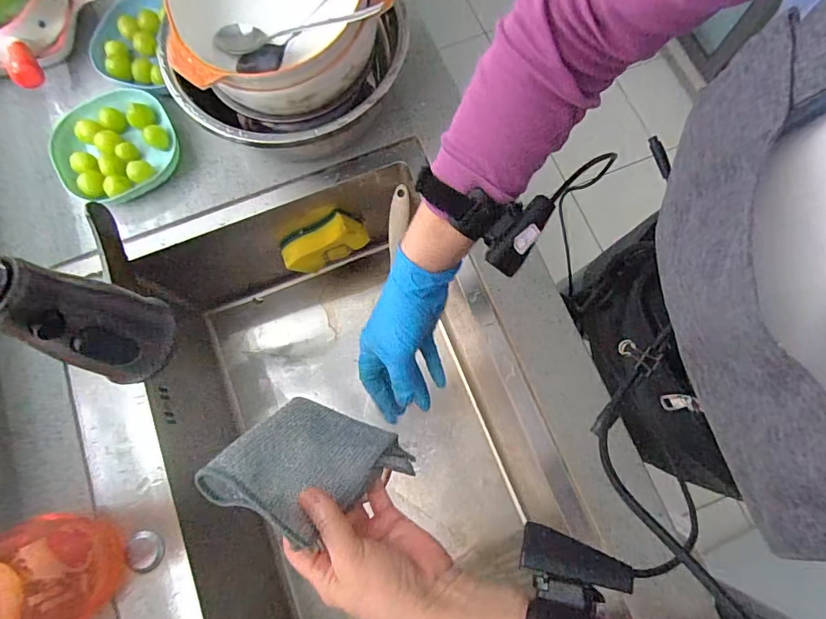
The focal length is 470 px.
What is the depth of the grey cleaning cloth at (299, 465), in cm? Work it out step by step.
Endpoints: (195, 485), (414, 458)
True size ≈ 17.8 cm
Size in pixels = sqrt((414 - 195)^2 + (485 - 458)^2) = 221 px
Depth = focal length * true size / size in pixels = 470 * 17.8 / 221 = 37.9 cm
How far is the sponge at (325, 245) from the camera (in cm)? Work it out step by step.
Endpoints: (283, 264), (362, 222)
True size ≈ 12.1 cm
Size in pixels = sqrt((362 - 283)^2 + (264 - 222)^2) = 89 px
Depth = focal length * true size / size in pixels = 470 * 12.1 / 89 = 63.9 cm
